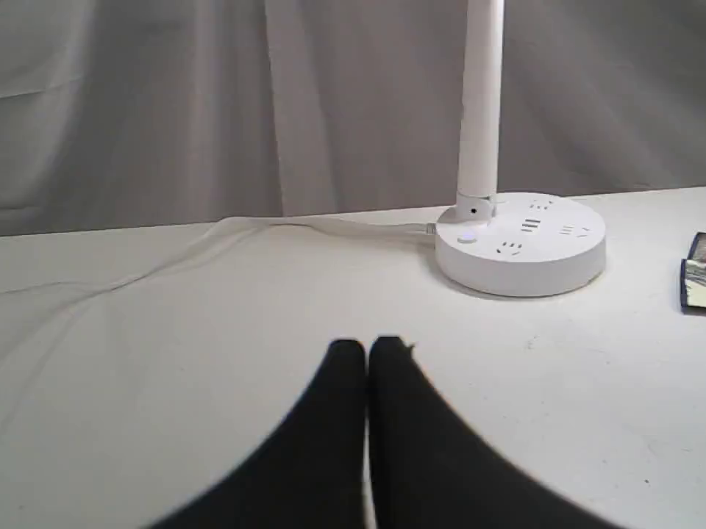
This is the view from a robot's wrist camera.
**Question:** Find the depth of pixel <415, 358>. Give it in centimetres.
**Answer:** 47.3 centimetres

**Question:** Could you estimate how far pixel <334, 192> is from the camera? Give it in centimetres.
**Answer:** 149.2 centimetres

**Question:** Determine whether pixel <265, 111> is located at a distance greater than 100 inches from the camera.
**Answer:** no

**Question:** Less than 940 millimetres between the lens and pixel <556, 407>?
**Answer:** yes

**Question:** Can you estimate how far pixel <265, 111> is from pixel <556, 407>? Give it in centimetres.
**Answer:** 114.3 centimetres

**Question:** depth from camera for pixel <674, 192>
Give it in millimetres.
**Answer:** 682 millimetres

